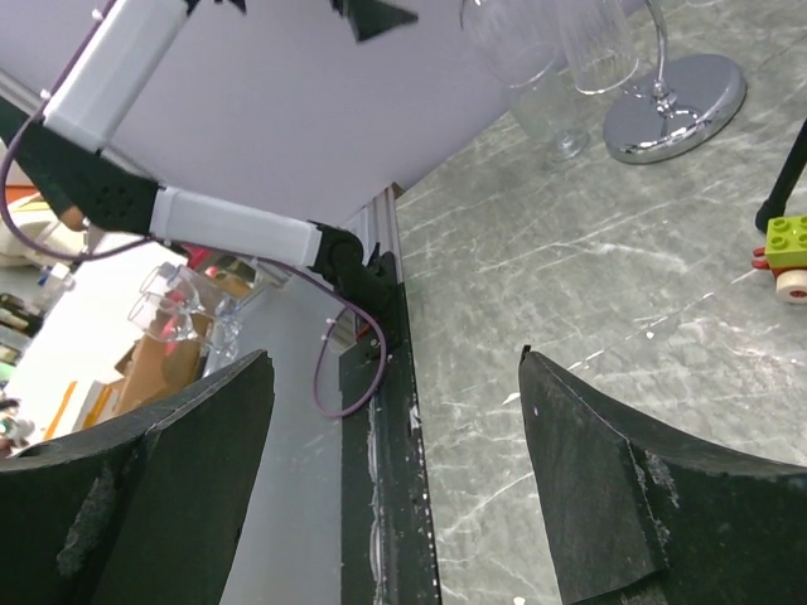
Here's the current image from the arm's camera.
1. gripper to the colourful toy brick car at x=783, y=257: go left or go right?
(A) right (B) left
(A) right
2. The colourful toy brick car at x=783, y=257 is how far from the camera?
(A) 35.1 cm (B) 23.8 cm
(A) 35.1 cm
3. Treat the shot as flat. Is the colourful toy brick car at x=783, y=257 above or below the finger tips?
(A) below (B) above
(B) above
